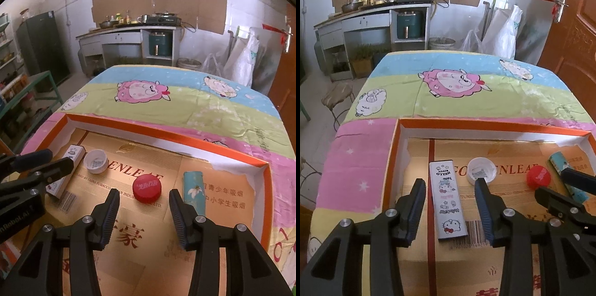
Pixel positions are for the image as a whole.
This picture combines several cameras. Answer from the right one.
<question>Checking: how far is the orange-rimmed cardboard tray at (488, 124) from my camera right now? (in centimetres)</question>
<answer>17.5 cm</answer>
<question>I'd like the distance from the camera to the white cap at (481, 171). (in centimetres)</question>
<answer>15.6 cm</answer>
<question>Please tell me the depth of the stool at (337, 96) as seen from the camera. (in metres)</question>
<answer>0.804 m</answer>
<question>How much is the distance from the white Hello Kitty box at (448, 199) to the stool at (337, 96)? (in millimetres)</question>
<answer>1064 mm</answer>
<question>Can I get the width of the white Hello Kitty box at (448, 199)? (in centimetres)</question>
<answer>2.3 cm</answer>
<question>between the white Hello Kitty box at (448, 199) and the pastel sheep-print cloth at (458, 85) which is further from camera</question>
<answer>The pastel sheep-print cloth</answer>
